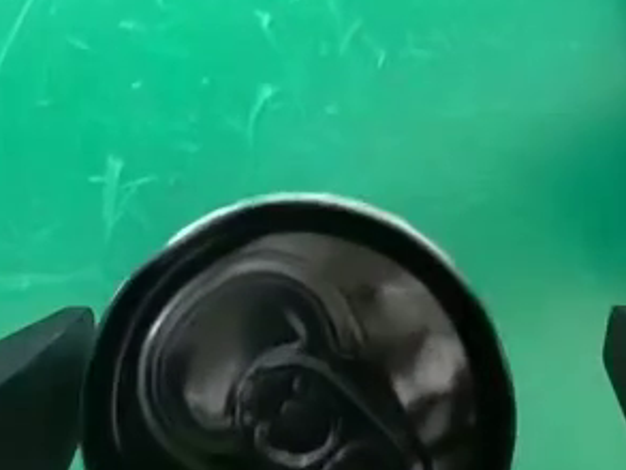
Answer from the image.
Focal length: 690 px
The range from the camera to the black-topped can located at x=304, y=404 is 8.8 centimeters.
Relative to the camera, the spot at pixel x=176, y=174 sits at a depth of 24.4 centimeters.
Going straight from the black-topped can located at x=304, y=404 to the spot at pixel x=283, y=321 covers 1.1 centimeters.
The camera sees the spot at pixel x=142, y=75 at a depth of 24.6 centimeters.
